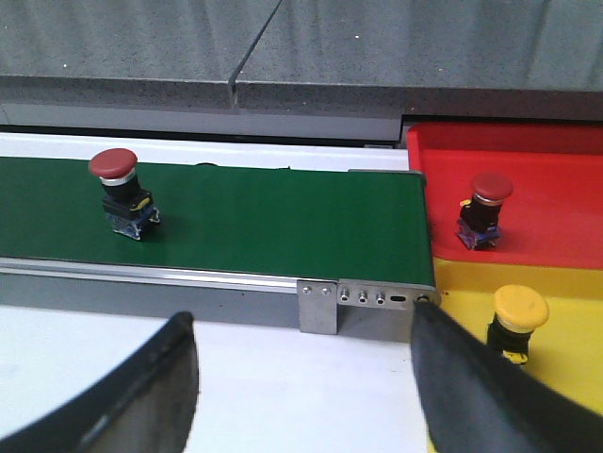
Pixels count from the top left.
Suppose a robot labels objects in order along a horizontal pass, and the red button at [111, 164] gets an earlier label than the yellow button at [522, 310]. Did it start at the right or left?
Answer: left
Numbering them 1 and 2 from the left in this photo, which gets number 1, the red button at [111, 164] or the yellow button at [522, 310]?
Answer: the red button
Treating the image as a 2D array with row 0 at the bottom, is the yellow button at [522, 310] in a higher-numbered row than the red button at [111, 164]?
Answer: no
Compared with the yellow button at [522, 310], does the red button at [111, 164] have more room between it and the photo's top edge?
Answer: no
